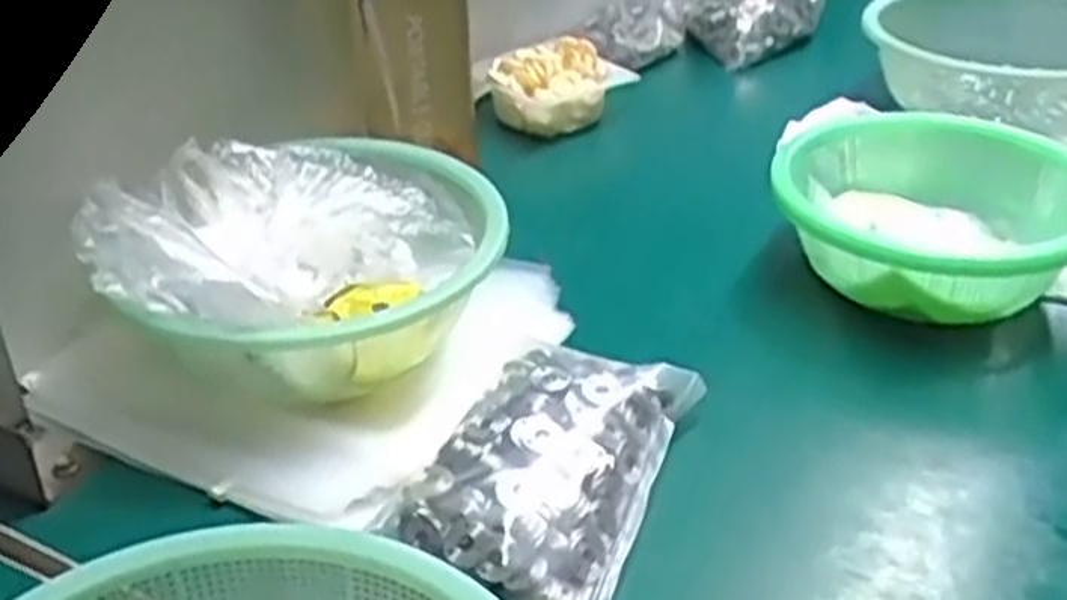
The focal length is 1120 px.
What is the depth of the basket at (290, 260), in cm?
53.2
